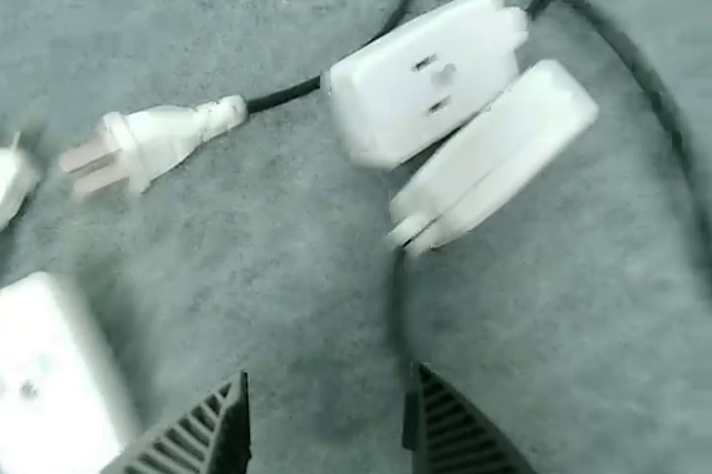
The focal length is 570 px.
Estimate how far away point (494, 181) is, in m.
0.142
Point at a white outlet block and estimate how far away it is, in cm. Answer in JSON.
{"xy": [423, 74], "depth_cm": 15.2}
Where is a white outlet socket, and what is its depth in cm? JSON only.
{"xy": [26, 380], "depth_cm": 13.7}
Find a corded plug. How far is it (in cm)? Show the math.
Location: (153, 139)
Opposite edges: (134, 113), (172, 167)
Apparent size = √((172 - 134)² + (167 - 113)²) = 66 px
True size ≈ 1.9 cm
Depth = focal length · true size / apparent size = 570 · 1.9 / 66 = 16.4 cm
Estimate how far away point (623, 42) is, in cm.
18.2
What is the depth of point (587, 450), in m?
0.153
